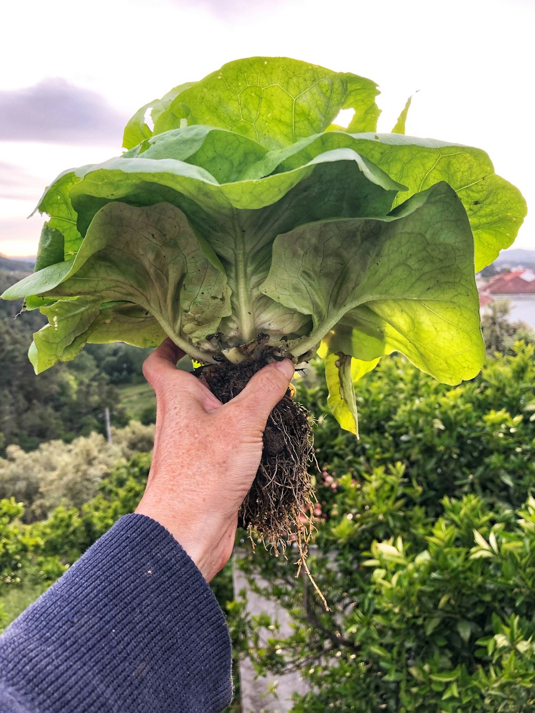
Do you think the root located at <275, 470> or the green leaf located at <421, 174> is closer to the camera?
The green leaf, it seems.
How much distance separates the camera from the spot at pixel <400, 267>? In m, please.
The camera is 0.459 metres from the spot at pixel <400, 267>.
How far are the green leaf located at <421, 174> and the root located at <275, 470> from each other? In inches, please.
~9.1 inches
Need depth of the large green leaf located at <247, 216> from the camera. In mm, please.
440 millimetres or so.
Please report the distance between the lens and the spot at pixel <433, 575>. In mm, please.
The spot at pixel <433, 575> sits about 639 millimetres away.
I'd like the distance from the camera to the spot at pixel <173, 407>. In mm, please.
About 498 millimetres.
